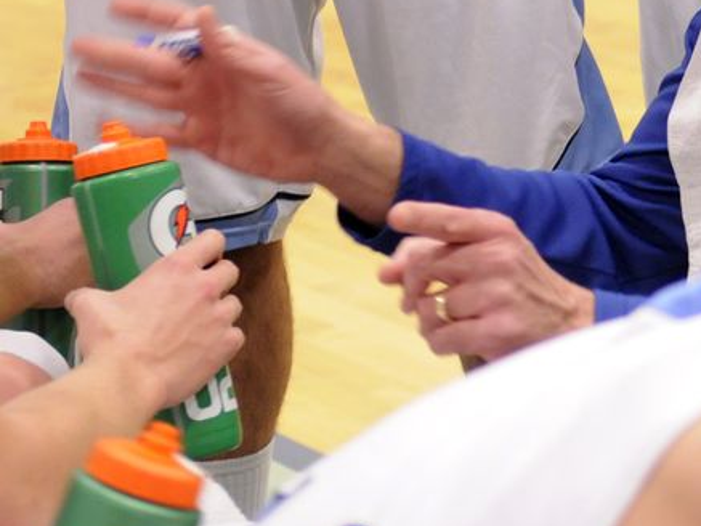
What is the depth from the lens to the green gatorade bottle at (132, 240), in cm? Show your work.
Opposite edges: (113, 123), (193, 460)
True span across the line of sight ≈ 30.7 cm
Span in pixels = √((193 − 113)² + (460 − 123)²) = 346 px
Focal length ≈ 4650 px
Depth = focal length × true span / span in pixels = 4650 × 30.7 / 346 = 412.6 cm
